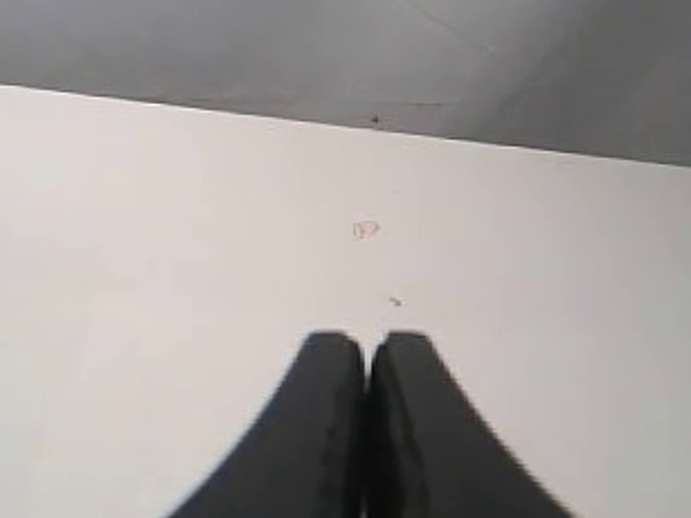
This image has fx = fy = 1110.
Which is further off, the point at (x=437, y=372) or the point at (x=386, y=64)? Answer in a sentence.

The point at (x=386, y=64), it's more distant.

Say how far the point at (x=307, y=208) is from the point at (x=530, y=100). Tell me briefly.

roughly 45.7 cm

How far away from the viewer does the point at (x=336, y=100) sit? Answer in a sentence.

It's 100.6 cm away.

Along the camera's optical axis, how much farther is the point at (x=304, y=86) than the point at (x=307, y=208)? Tell me briefly.

by 39.0 cm

what is distance of the point at (x=530, y=100) to the camera
Tell me briefly.

100.8 cm or so.

How far is the point at (x=21, y=23) from me, looking through this camera? Tell me briefly.

Estimated at 96.5 cm.

